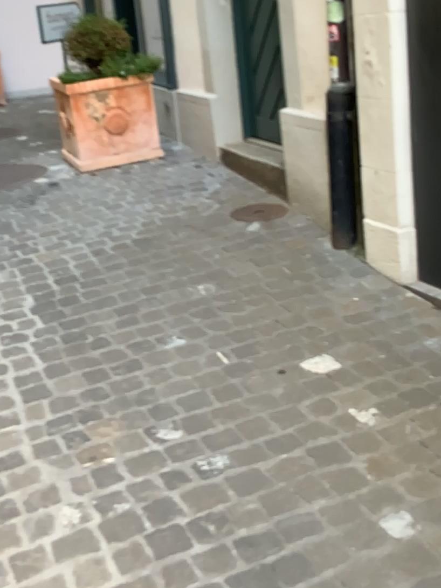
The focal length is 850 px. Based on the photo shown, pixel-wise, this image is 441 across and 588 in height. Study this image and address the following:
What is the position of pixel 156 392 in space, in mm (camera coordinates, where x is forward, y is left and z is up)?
(2699, 201, -307)

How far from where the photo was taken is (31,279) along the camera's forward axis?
3605 mm

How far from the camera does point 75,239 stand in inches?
159

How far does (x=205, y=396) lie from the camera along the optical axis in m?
2.66

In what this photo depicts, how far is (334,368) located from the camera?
108 inches

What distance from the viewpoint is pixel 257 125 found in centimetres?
482

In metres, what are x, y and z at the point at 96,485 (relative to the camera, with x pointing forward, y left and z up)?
(2.27, 0.33, -0.50)

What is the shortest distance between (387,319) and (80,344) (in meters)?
1.09

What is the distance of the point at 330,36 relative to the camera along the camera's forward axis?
3.43 m

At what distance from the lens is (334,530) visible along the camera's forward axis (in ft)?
6.75

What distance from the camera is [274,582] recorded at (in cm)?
191

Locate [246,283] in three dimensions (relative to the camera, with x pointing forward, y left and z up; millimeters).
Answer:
(3417, -101, 44)

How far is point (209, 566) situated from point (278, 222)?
224 cm

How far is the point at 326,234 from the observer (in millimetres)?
3761

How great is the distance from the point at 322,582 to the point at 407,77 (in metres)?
1.81
